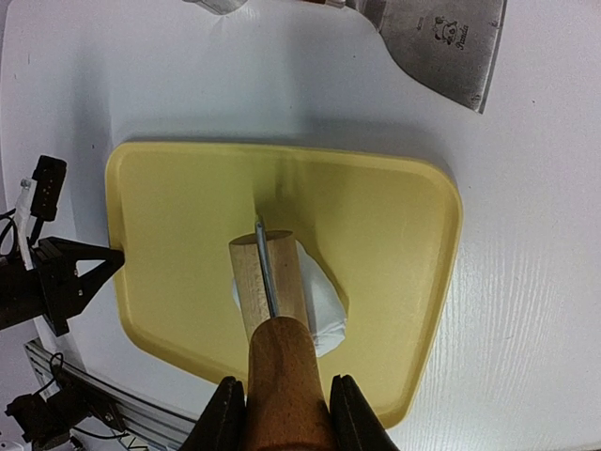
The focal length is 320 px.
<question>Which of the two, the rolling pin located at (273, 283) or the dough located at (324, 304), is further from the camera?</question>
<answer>My answer is the dough.</answer>
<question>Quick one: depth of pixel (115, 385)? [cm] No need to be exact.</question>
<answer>36 cm.</answer>
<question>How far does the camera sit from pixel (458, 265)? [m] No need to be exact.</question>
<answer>0.19 m.</answer>
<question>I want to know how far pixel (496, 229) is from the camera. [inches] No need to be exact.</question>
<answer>Pixel (496, 229) sits about 7 in away.</answer>
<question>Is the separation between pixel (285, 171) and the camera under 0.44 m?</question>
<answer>Yes</answer>
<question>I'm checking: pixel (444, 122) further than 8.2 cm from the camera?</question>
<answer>Yes</answer>
